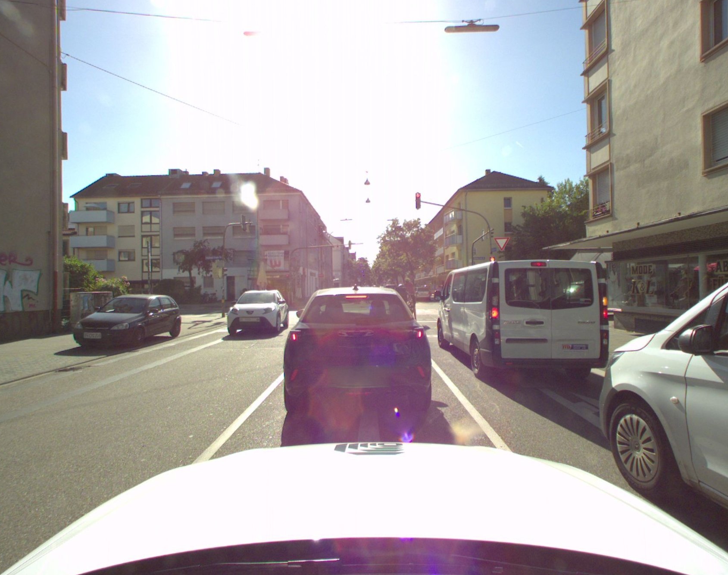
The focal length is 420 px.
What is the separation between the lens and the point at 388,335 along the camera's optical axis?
187 inches

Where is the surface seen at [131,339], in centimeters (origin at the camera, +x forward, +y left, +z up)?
(1155, 643, -141)

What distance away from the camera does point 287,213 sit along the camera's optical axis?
151 feet

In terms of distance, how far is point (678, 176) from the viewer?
1103cm

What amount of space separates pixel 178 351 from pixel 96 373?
8.95 ft

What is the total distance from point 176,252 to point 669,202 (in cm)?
3827

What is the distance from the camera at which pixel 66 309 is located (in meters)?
17.4

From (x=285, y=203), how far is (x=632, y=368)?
46.7 m

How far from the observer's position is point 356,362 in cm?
459

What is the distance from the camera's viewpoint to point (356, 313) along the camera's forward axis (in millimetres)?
4927

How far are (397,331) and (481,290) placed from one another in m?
2.62

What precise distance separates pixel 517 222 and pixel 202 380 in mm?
45301

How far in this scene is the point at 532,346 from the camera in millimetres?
6333

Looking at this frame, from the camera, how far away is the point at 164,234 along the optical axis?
1868 inches

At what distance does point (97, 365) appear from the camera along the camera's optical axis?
8802 mm

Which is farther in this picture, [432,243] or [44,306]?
[432,243]

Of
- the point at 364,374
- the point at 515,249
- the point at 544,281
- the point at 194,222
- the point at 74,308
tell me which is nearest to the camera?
the point at 364,374

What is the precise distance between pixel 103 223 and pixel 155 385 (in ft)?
163

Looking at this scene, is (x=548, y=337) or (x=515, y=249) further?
(x=515, y=249)

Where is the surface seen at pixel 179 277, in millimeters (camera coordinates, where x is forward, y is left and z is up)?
(47652, 21056, 1167)

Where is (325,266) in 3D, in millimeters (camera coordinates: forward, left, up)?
(73636, 6921, 3679)

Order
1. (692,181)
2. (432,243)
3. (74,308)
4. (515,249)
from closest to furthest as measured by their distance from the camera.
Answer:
(692,181) < (74,308) < (515,249) < (432,243)
